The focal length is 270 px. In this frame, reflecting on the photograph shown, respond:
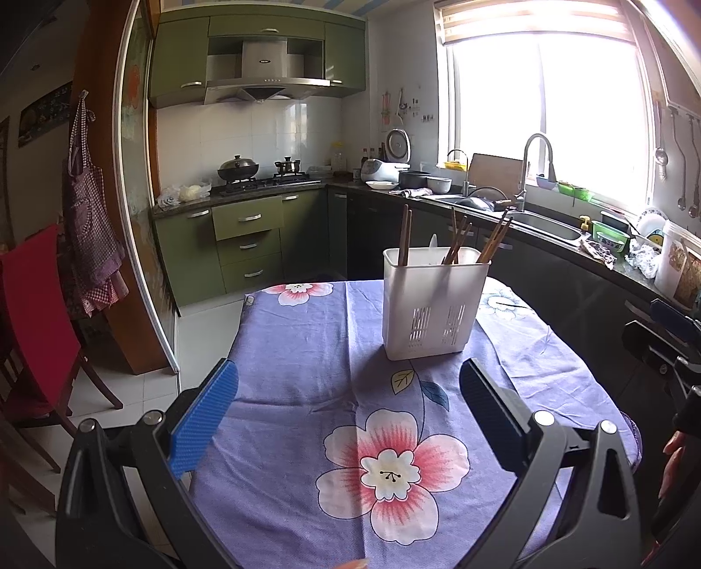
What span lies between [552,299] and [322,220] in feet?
5.40

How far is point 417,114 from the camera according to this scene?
1.63m

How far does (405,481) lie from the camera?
222 millimetres

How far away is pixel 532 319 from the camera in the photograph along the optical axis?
0.46m

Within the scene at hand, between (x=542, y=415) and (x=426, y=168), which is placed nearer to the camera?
(x=542, y=415)

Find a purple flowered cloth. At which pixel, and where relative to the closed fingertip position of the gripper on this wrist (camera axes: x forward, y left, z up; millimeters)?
[333,350], offset (285, 23, -65)

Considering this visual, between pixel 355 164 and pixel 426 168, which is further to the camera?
pixel 355 164

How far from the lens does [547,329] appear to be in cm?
42.5

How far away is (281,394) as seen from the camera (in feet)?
1.10

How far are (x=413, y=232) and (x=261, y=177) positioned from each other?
1516 mm

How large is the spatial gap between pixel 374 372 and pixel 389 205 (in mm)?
1167

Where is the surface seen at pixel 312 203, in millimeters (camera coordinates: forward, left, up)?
(1896, 264, 610)

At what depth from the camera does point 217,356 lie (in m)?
1.39

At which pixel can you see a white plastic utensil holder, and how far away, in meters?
(432,307), 0.346 meters

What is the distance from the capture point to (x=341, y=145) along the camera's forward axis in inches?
91.25

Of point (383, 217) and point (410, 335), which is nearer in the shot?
point (410, 335)

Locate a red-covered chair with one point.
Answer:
(35, 315)

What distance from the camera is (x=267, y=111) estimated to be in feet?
6.20

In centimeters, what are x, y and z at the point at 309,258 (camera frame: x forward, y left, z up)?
(209.8, 30.4, 22.2)

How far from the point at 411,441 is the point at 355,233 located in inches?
62.47
